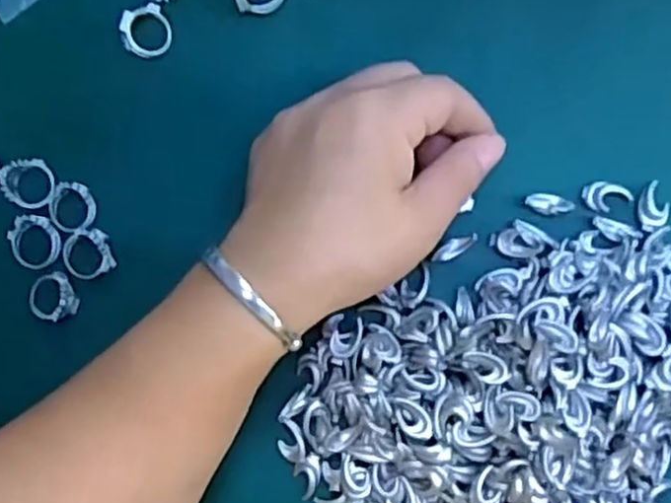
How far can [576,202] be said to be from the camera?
31.4cm

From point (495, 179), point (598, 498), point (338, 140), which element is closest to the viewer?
point (338, 140)

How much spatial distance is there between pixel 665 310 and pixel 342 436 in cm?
14.1

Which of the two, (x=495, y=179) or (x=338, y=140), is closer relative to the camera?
(x=338, y=140)

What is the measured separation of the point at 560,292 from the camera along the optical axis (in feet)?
0.950

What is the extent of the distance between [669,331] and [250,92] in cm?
20.6

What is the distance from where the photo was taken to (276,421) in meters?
0.309

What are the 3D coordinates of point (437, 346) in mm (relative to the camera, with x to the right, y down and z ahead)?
(42, 41, 301)

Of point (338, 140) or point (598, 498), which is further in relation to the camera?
point (598, 498)

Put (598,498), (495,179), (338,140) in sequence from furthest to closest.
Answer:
(495,179)
(598,498)
(338,140)

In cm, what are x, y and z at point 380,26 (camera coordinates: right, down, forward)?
(1.9, -9.8, 33.8)

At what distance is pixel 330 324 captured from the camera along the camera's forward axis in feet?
1.018

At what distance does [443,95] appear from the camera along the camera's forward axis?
0.278 m

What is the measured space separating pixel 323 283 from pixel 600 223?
0.416 ft

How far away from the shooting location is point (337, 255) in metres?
0.258

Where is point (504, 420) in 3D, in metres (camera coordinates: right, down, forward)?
(0.066, 0.067, 0.281)

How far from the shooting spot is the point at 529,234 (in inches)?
12.17

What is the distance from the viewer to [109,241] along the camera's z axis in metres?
0.325

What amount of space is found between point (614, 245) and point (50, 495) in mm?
244

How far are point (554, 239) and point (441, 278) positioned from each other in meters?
0.050

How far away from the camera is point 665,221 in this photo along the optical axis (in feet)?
1.013

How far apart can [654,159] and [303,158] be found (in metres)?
0.153
